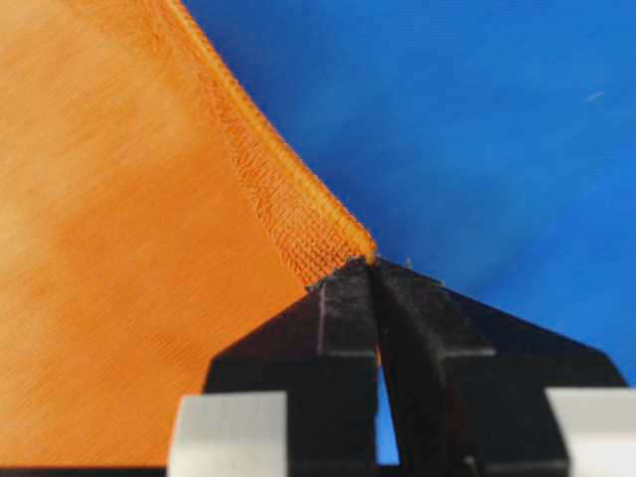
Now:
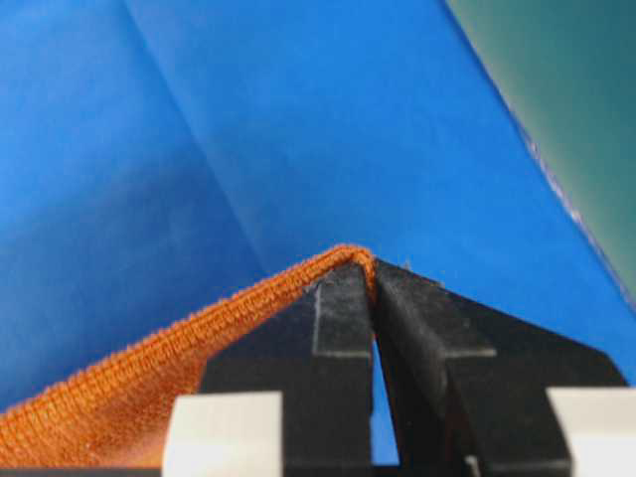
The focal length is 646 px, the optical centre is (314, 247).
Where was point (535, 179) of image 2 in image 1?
out of view
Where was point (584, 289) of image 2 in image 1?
out of view
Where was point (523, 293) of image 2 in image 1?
out of view
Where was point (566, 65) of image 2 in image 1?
out of view
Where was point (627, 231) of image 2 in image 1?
out of view
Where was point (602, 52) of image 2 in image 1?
out of view
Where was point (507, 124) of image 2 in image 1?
out of view
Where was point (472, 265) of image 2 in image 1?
out of view
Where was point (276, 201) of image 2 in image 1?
out of view
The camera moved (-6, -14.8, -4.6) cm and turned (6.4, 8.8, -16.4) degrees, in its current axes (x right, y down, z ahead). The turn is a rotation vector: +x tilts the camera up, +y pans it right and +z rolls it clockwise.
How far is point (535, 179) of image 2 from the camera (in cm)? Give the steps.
Same point in image 1: out of view, so can't triangulate
Depth ≈ 34.6 cm
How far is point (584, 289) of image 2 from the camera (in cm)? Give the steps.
Same point in image 1: out of view, so can't triangulate
Depth ≈ 32.8 cm
